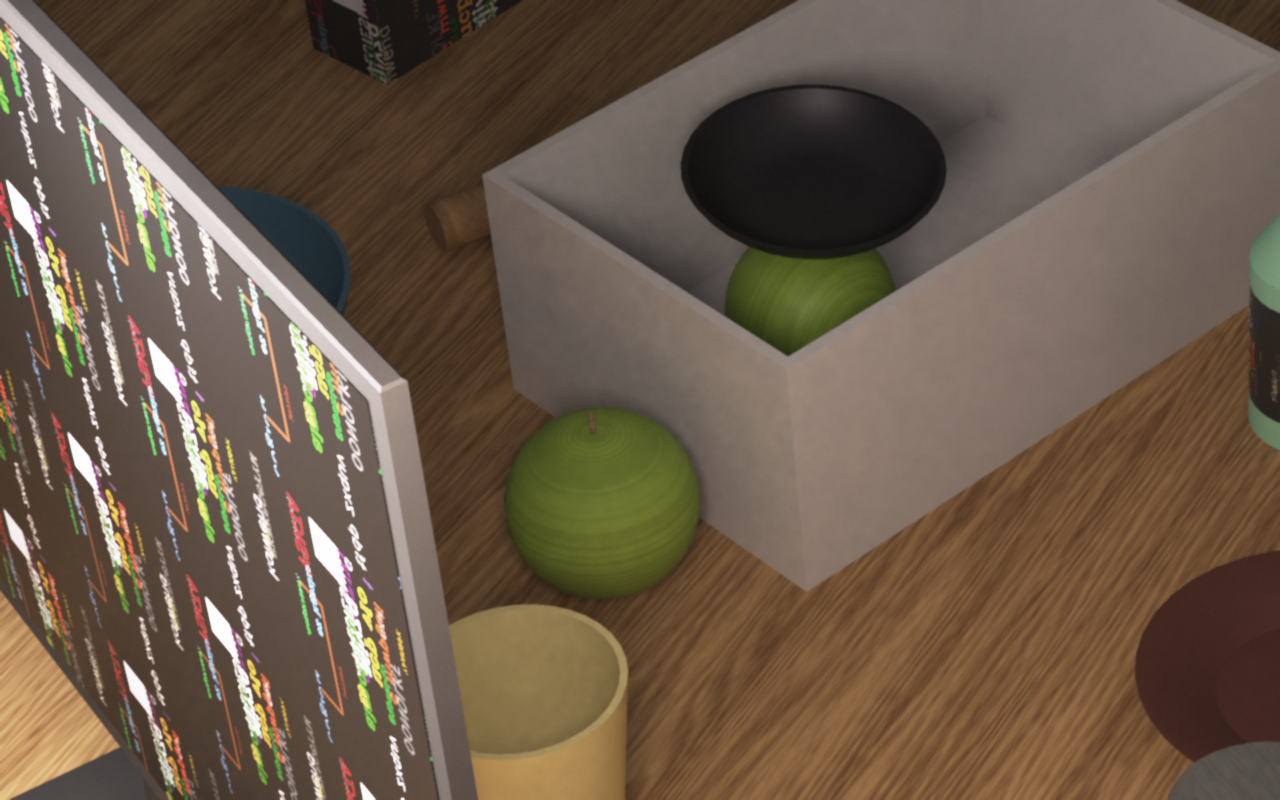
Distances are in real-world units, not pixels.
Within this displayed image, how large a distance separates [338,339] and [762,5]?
3.259 ft

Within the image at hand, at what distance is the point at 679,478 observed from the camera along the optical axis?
1570 millimetres

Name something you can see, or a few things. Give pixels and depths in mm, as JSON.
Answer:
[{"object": "bowl", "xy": [813, 171], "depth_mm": 1681}]

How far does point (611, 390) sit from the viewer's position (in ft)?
5.404

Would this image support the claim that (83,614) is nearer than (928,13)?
Yes

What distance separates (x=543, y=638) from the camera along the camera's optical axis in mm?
1441

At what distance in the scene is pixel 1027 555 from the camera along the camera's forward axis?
5.246 ft

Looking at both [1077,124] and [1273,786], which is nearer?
[1273,786]

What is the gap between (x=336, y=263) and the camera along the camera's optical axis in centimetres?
172.5

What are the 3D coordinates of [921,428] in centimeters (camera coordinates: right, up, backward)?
(11.9, -1.2, -159.7)

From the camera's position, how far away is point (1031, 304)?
5.279 ft

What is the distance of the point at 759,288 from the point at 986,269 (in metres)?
0.118

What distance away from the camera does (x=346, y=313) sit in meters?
1.778

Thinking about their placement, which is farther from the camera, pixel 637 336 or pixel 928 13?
pixel 928 13

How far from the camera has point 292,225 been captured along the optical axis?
5.756ft

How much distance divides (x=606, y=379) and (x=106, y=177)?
0.556 meters

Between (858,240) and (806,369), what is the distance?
133mm

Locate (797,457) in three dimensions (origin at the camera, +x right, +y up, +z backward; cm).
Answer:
(6.5, -2.4, -154.9)
